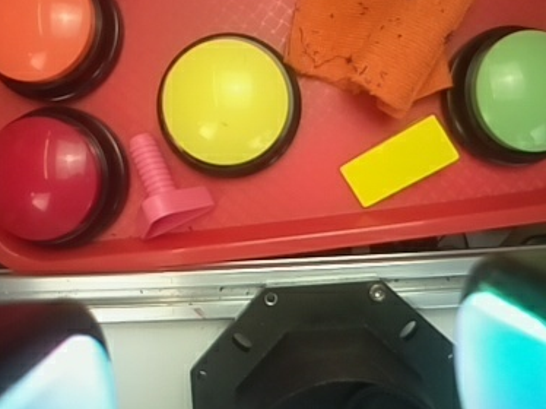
<question>Someone behind the camera is looking at the yellow button at column 227, row 104. Which way should they turn their head to see the yellow block at column 400, row 159, left or right?
A) right
B) left</question>
<answer>A) right</answer>
<question>Pick the item nearer the photo's right edge: the green button at column 518, row 92 or the yellow block at column 400, row 159?
A) the green button
B) the yellow block</question>
<answer>A) the green button</answer>
